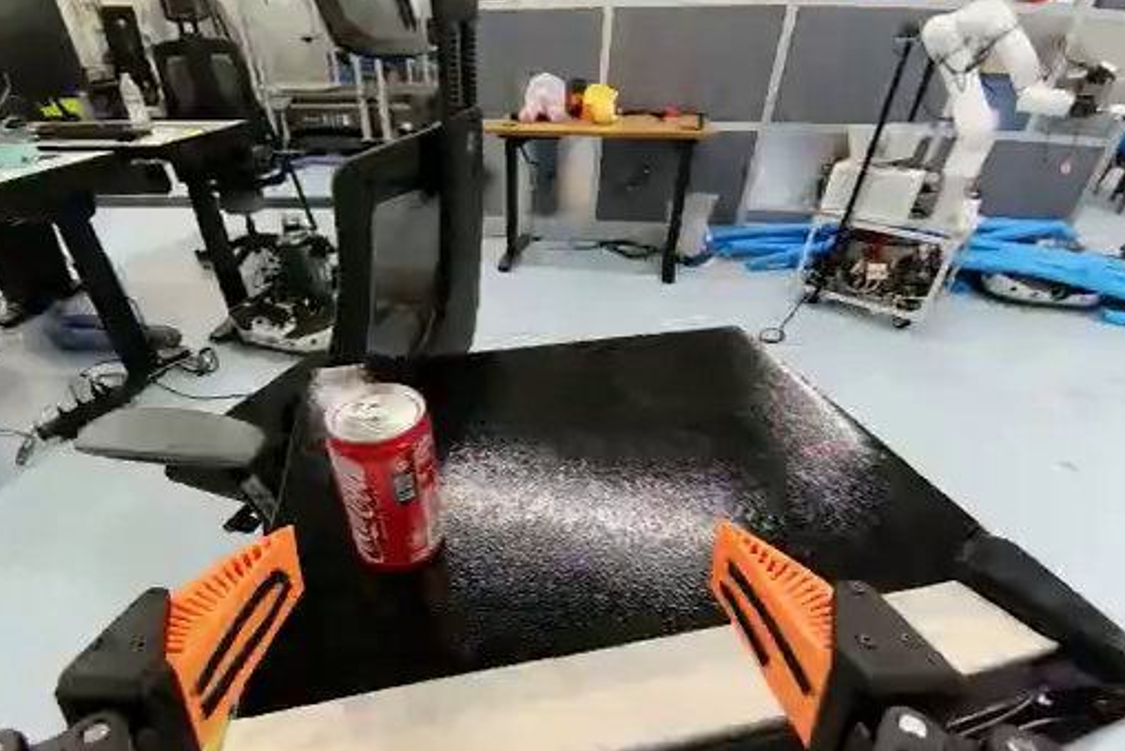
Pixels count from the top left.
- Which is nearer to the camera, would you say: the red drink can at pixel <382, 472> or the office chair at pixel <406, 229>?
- The red drink can
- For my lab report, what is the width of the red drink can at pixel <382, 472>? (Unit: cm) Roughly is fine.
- 5 centimeters
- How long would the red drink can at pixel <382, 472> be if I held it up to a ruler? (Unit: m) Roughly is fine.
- 0.12 meters
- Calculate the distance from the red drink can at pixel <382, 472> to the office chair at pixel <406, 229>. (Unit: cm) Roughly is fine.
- 46 centimeters
